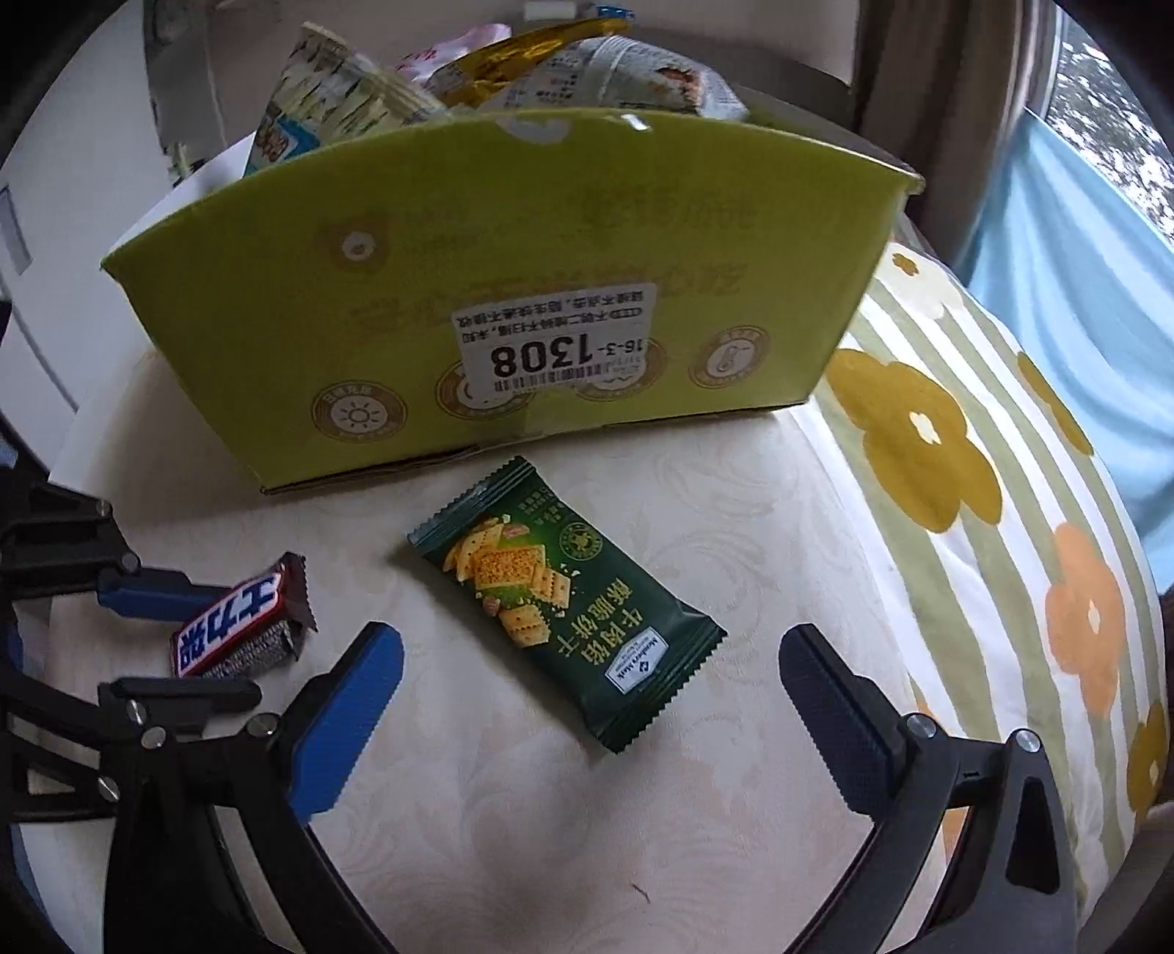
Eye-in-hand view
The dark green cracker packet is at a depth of 134 mm.
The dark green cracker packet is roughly 44 mm across.
